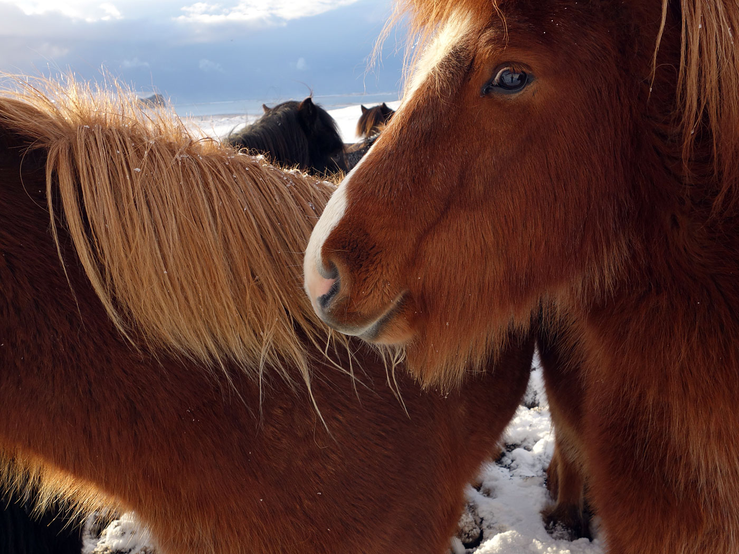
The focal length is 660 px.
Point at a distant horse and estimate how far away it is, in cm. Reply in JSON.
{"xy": [295, 137], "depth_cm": 406.0}
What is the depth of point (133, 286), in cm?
130.1
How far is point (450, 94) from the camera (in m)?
1.181
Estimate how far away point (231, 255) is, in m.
1.388
